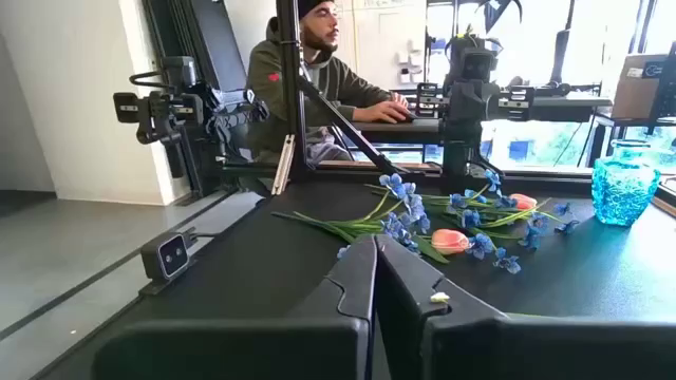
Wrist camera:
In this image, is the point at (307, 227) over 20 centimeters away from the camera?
yep
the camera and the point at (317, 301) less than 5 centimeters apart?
nope
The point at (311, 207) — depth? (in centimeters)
~66.5 centimeters
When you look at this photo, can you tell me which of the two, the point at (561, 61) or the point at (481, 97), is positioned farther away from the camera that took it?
the point at (561, 61)
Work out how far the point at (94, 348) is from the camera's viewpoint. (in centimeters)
~33.4 centimeters
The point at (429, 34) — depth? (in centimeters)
~319.7 centimeters
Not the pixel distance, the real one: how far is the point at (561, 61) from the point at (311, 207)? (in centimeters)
~129.6 centimeters
